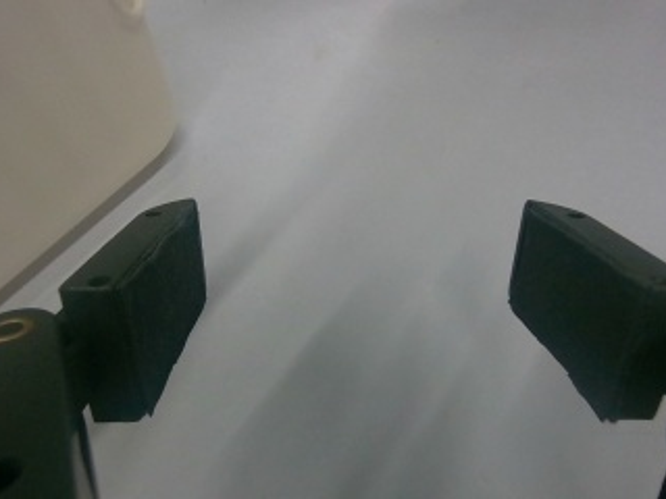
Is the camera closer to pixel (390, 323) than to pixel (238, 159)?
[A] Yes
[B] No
A
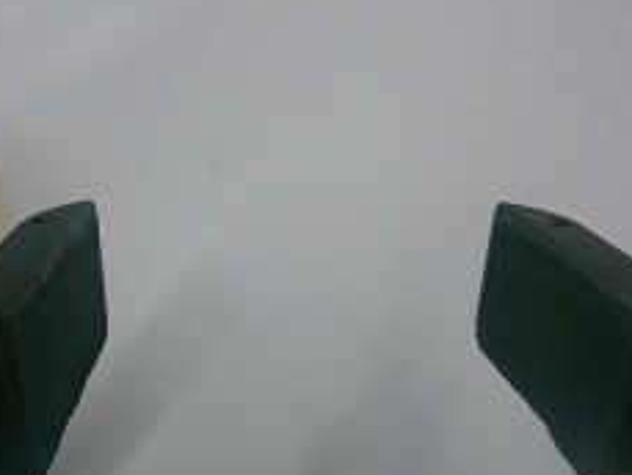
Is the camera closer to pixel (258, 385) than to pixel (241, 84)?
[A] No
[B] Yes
B
